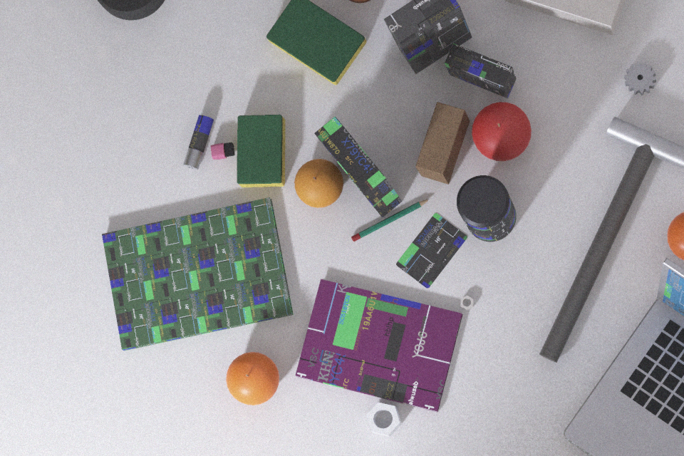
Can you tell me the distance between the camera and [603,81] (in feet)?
10.044

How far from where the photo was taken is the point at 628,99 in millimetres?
3053

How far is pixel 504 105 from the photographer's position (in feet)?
9.897

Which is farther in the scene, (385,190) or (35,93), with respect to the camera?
(35,93)

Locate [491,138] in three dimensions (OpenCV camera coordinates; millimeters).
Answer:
(191, -114, 3003)

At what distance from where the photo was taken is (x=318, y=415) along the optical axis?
304.5cm

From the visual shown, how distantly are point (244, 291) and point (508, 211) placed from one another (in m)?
0.373

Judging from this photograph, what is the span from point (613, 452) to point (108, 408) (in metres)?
0.660

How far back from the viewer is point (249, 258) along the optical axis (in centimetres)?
307.9

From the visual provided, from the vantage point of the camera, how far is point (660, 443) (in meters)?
2.962

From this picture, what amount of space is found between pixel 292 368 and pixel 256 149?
0.290 meters

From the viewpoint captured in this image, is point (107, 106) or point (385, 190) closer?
point (385, 190)

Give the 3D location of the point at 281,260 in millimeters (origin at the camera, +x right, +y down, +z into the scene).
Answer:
(-78, 42, 3073)

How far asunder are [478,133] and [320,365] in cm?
36.1

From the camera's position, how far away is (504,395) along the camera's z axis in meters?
3.013

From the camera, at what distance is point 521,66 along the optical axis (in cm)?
308.1
